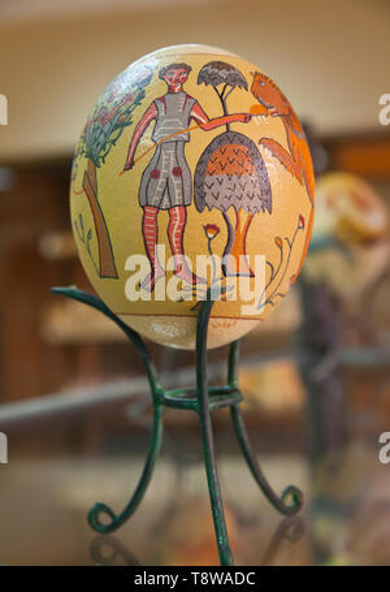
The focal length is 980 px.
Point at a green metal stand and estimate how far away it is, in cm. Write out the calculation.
Position in the image: (203, 410)
Edges: (81, 290), (232, 564)
Size in the image = √((232 - 81)² + (564 - 290)²) = 313 px
Real size ≈ 15.9 cm
Depth = focal length · real size / size in the image = 980 · 15.9 / 313 = 49.8 cm
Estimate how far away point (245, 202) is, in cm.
44.6
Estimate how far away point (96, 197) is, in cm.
46.3
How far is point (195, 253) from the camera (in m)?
0.45
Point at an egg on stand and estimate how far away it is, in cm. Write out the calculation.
Position in the image: (191, 229)
Edges: (191, 46), (222, 561)
Size in the image = √((222 - 191)² + (561 - 46)²) = 516 px
Real size ≈ 23.9 cm
Depth = focal length · real size / size in the image = 980 · 23.9 / 516 = 45.4 cm
